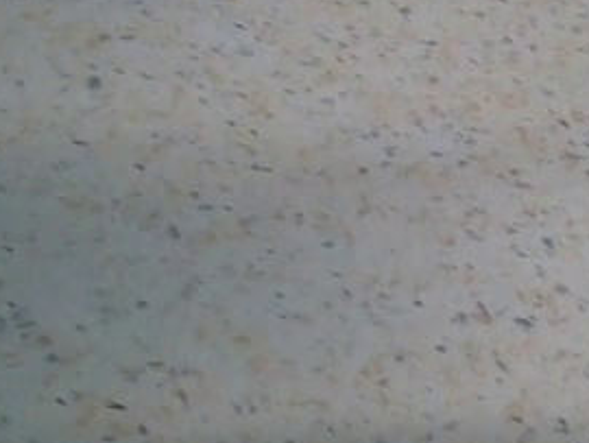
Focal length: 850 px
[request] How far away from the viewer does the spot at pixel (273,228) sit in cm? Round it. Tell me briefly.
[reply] Around 20cm.
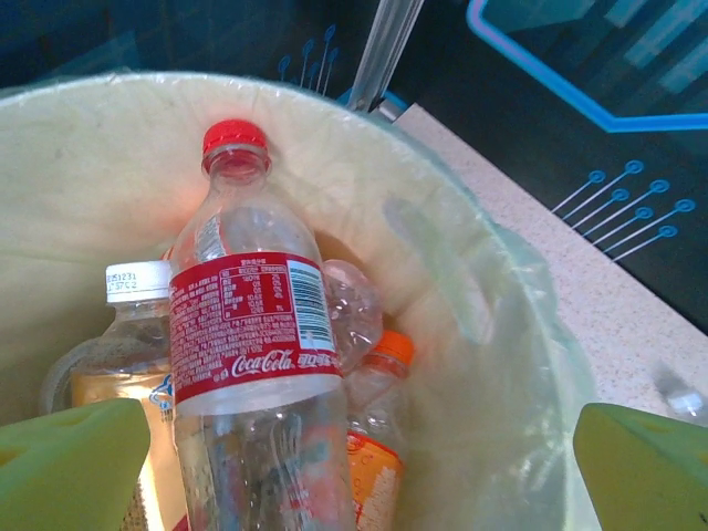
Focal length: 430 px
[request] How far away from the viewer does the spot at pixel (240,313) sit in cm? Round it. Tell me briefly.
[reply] Around 15cm.
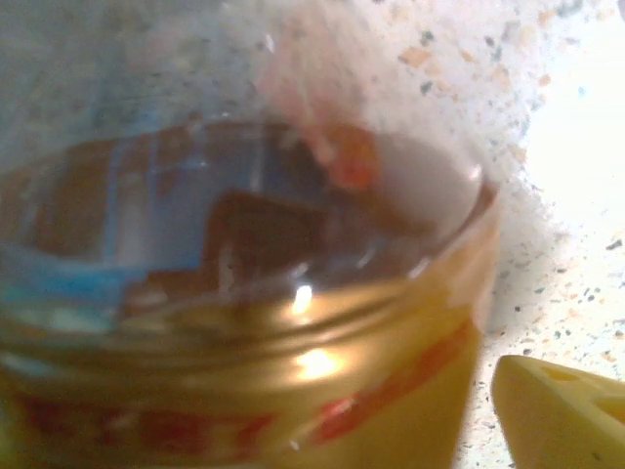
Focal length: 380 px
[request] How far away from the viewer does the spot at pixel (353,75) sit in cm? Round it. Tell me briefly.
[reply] Around 7cm.
